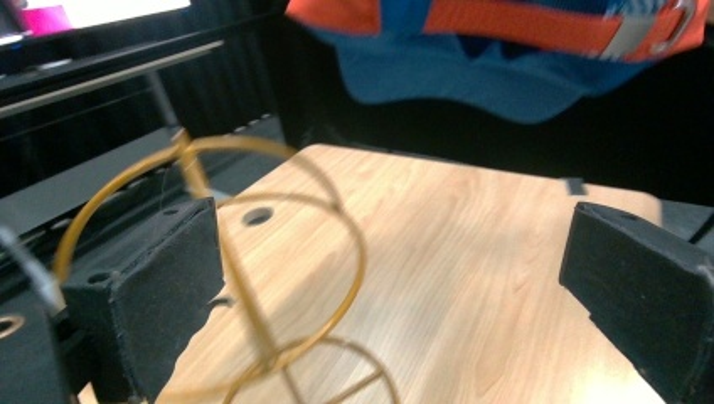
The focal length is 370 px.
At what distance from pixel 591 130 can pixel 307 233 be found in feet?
3.501

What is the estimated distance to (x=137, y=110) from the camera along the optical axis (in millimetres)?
1853

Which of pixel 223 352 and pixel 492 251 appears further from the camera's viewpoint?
pixel 492 251

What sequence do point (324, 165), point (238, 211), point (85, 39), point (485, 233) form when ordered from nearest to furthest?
1. point (485, 233)
2. point (238, 211)
3. point (324, 165)
4. point (85, 39)

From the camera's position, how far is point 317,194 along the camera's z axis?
0.609 meters

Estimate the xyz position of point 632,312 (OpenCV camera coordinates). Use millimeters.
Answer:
(57, 23, 75)

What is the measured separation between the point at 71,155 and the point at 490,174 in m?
1.857

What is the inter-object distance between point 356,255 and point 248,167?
1.749 metres

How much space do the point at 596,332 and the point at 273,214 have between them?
441 mm

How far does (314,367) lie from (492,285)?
0.679 ft

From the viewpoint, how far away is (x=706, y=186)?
1.077 meters

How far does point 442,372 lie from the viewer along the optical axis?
0.324 m

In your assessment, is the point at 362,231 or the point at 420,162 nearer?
the point at 362,231

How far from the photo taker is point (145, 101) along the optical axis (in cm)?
186.1

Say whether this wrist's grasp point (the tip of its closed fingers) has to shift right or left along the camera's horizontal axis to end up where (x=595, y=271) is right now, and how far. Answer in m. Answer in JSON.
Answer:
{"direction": "right", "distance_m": 0.045}

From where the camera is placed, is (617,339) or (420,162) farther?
(420,162)

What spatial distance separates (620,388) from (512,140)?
1.216 m

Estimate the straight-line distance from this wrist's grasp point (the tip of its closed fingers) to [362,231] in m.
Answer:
0.398

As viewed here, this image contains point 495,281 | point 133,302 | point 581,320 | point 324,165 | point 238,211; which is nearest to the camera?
point 133,302

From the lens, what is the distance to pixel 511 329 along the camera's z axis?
35.0 centimetres

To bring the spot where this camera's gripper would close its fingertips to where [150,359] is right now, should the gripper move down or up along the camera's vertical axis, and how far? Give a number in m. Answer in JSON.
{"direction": "down", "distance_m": 0.022}

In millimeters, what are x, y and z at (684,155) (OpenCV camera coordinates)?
(952, -133, 1047)

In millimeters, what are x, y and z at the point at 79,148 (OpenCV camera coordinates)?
(-1278, -245, 1678)

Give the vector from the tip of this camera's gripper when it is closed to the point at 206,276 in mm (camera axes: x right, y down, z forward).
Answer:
(-46, 11, -27)

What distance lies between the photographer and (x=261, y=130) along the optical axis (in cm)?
254.8

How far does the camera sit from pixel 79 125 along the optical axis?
1.656 metres

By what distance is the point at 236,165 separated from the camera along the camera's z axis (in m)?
2.124
